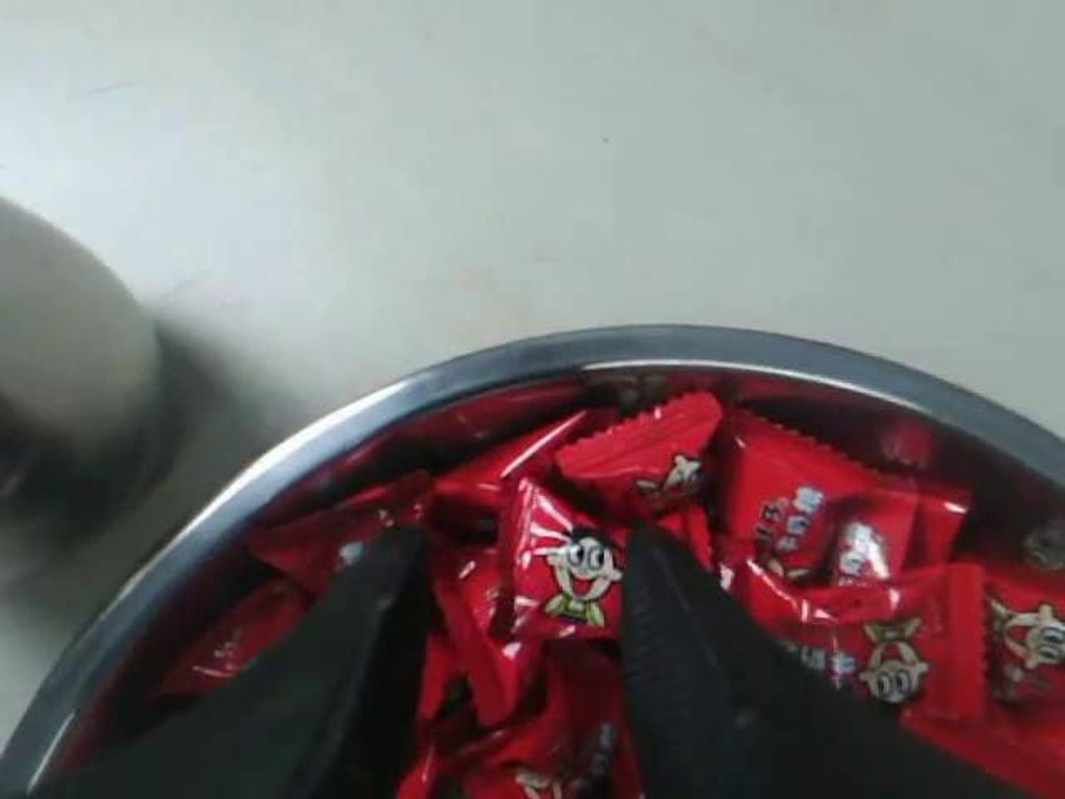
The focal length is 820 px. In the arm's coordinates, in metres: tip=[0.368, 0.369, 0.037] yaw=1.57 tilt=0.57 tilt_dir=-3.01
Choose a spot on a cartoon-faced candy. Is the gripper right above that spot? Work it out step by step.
Cartoon-faced candy: at (578, 566)
Going straight down, the gripper lands at: (534, 575)
Error right in the picture ≈ 0.007 m
Error up in the picture ≈ 0.002 m
Picture right, in the arm's axes = (cos(yaw), sin(yaw)) = (cos(1.57), sin(1.57)) = (0.001, 1.000)
Picture up, in the arm's axes = (-sin(yaw), cos(yaw)) = (-1.000, 0.001)
Move = error right · picture right + error up · picture up = 0.007 · (0.001, 1.000) + 0.002 · (-1.000, 0.001) = (-0.002, 0.007) m
Target = tip + move = (0.368, 0.369) + (-0.002, 0.007) = (0.366, 0.376) m
Length of the move = √((-0.002)² + 0.007²) = 0.007 m
Lined up (within 0.02 m)? 0.007 < 0.02, so yes
